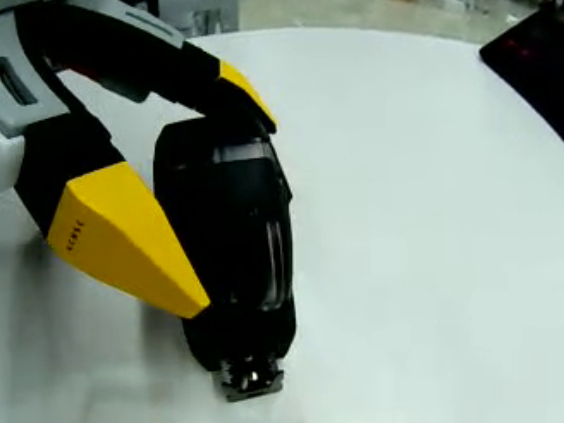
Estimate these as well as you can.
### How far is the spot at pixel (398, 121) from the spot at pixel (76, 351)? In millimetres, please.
Best guess: 299 mm.

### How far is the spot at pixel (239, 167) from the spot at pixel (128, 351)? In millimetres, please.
Best guess: 110 mm.

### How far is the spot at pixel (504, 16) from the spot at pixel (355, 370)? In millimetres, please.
Best guess: 5149 mm.

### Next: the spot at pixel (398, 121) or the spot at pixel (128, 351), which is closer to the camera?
The spot at pixel (128, 351) sits closer.

